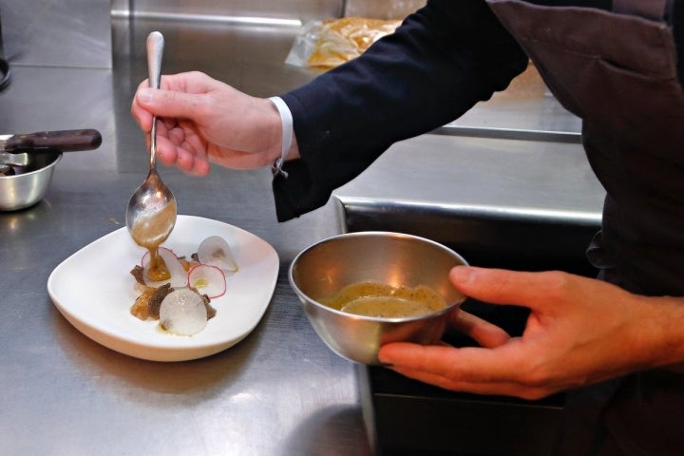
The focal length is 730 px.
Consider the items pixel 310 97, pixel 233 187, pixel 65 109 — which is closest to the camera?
pixel 310 97

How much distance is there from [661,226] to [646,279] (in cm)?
7

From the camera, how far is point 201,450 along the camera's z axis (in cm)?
65

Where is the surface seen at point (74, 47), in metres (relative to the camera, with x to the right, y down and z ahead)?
(-0.56, -0.38, 1.54)

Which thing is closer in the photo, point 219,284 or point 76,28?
point 219,284

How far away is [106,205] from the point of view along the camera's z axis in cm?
103

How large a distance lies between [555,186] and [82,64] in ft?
3.30

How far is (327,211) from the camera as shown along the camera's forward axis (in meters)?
1.07

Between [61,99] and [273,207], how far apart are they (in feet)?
1.86

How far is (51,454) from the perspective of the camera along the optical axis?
626mm

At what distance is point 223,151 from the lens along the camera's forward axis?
922 millimetres

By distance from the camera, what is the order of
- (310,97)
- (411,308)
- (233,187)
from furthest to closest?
(233,187) > (310,97) > (411,308)

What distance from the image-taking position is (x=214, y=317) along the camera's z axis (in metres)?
0.79

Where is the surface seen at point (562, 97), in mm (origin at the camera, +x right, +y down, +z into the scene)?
(232, -137, 771)

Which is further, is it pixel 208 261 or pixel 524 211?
pixel 524 211

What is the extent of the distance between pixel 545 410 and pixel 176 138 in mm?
667

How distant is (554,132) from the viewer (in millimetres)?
1399

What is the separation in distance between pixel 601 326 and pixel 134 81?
3.80 ft

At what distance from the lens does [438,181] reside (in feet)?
3.89

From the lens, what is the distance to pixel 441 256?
0.76 metres

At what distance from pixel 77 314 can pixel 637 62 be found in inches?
22.8

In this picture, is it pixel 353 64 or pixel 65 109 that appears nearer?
pixel 353 64

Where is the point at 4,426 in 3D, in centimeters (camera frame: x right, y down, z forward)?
(-30, 18, 65)
